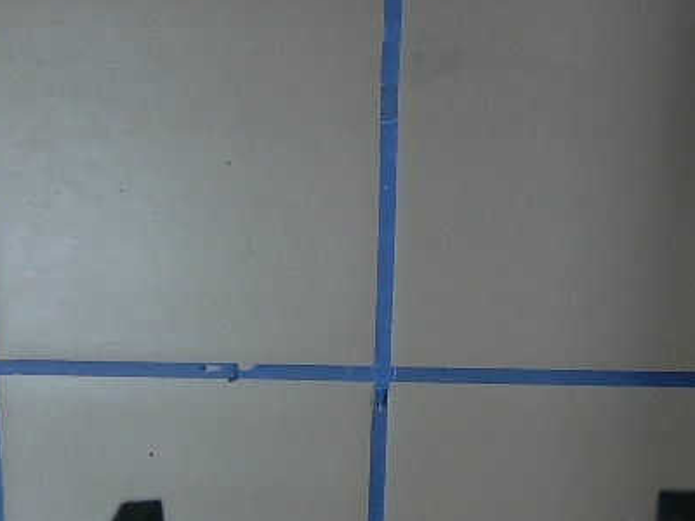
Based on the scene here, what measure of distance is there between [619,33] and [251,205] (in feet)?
0.77

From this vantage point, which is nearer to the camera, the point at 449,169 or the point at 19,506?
the point at 449,169

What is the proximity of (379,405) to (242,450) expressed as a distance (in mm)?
92

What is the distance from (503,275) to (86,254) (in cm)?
25.2

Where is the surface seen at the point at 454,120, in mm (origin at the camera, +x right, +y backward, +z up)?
(62, -468, 82)

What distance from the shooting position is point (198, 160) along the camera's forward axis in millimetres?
475

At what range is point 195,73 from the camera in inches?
18.22

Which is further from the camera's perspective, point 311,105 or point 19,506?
point 19,506

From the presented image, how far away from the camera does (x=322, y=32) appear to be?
45.7 centimetres

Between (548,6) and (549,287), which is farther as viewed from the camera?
(549,287)

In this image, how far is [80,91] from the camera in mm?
466

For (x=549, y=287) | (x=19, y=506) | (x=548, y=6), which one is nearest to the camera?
(x=548, y=6)

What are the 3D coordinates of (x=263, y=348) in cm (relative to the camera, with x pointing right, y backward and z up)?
(-5.2, -50.1, -5.4)

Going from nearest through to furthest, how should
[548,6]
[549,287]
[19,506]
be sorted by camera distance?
[548,6], [549,287], [19,506]

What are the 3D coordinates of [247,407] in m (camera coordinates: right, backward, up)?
(-0.063, -0.511, -0.092)

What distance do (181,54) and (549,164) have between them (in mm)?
223

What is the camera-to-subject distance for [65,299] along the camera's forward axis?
0.49m

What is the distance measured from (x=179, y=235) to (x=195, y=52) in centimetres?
10.8

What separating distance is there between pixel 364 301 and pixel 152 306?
0.425ft

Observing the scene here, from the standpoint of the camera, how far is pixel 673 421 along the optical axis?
51.0cm

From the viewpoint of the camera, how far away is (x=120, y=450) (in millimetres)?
518

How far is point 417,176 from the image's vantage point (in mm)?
475

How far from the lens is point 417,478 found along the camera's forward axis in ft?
1.71
